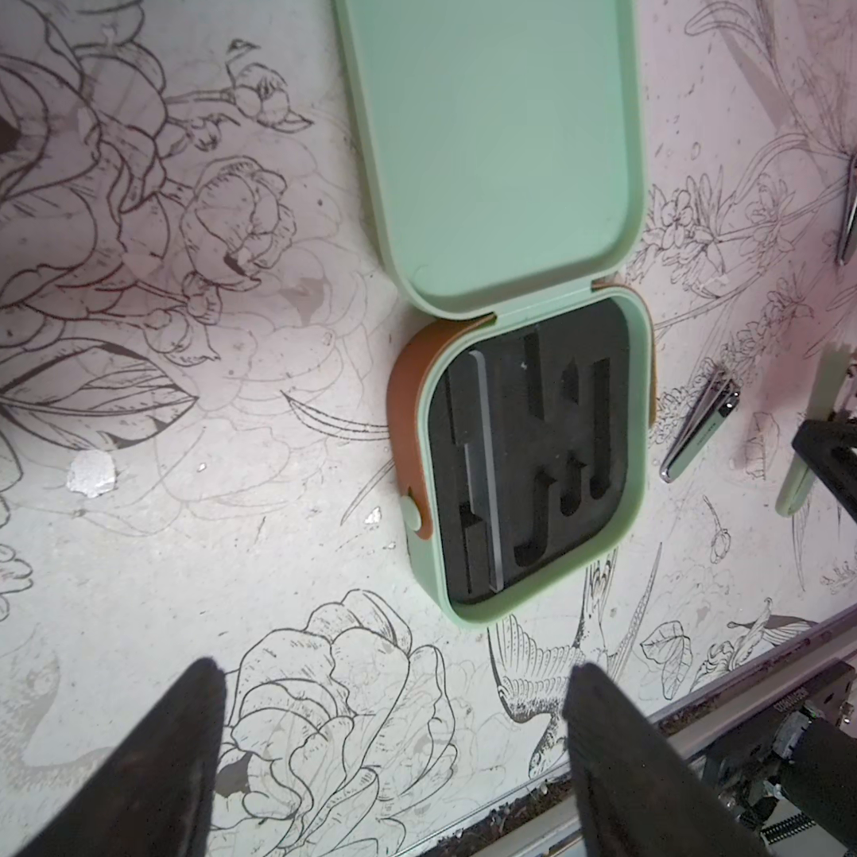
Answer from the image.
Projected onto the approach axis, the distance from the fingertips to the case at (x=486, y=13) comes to 5.0 inches.
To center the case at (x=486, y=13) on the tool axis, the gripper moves 1.0 inches right and 4.4 inches up.
